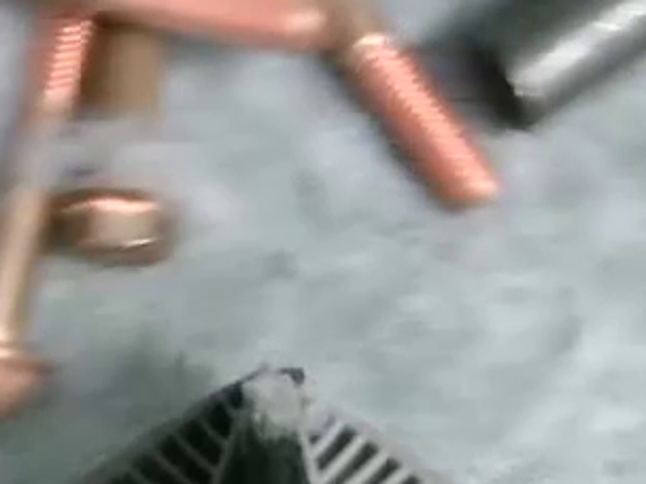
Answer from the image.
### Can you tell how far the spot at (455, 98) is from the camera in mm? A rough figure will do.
Around 141 mm.

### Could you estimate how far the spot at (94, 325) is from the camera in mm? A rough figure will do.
Maybe 139 mm.

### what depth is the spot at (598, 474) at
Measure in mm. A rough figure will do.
Approximately 131 mm.

